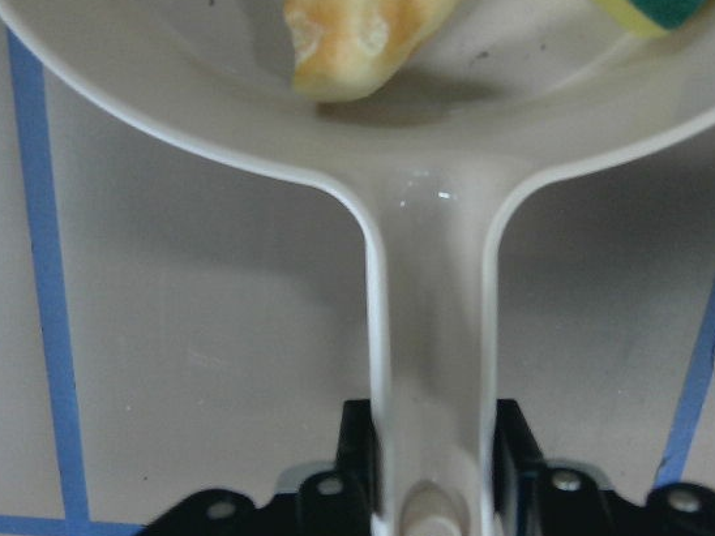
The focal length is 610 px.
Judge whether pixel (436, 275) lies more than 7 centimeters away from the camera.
Yes
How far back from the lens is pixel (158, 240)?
~21.2 centimeters
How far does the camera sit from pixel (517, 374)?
~22.4 centimeters
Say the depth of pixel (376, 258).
~14.5 centimeters
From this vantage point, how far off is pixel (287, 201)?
~20.6 centimeters
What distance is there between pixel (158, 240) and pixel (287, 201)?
~4.7 centimeters
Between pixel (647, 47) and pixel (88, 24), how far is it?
~15.5 centimeters
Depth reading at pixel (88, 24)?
~15.8 centimeters
